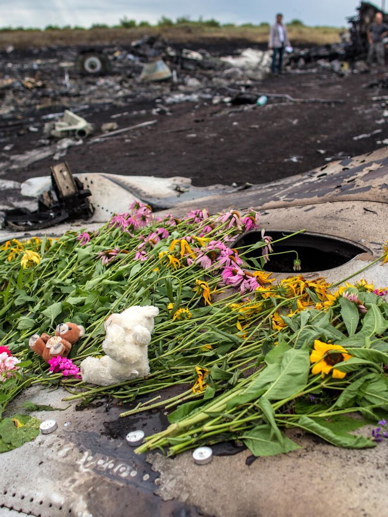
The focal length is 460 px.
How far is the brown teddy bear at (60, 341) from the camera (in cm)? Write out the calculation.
Edges: (32, 350), (84, 328)
True size ≈ 30.9 cm
Size in the image = sqrt((84 - 32)^2 + (350 - 328)^2) = 56 px
Distance = focal length * true size / size in the image = 460 * 30.9 / 56 = 253.8 cm
